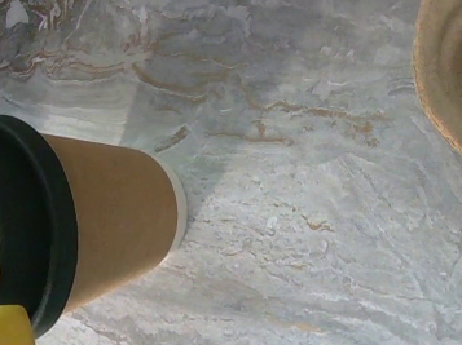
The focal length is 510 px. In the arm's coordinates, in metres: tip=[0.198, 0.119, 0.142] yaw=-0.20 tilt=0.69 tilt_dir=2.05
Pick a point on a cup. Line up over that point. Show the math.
Cup: at (73, 216)
Going straight down, the gripper lands at: (425, 240)
Error right in the image: about -0.101 m
Error up in the image: about 0.015 m
Image right, in the arm's axes = (cos(yaw), sin(yaw)) = (cos(-0.20), sin(-0.20)) = (0.980, -0.199)
Image up, in the arm's axes = (-sin(yaw), cos(yaw)) = (0.199, 0.980)
Move = error right * image right + error up * image up = -0.101 * (0.980, -0.199) + 0.015 * (0.199, 0.980) = (-0.096, 0.035) m
New position = tip + move = (0.198, 0.119) + (-0.096, 0.035) = (0.102, 0.154) m
Length of the move = sqrt((-0.096)^2 + 0.035^2) = 0.102 m
Lined up already (within 0.02 m)? 0.102 >= 0.02, so no
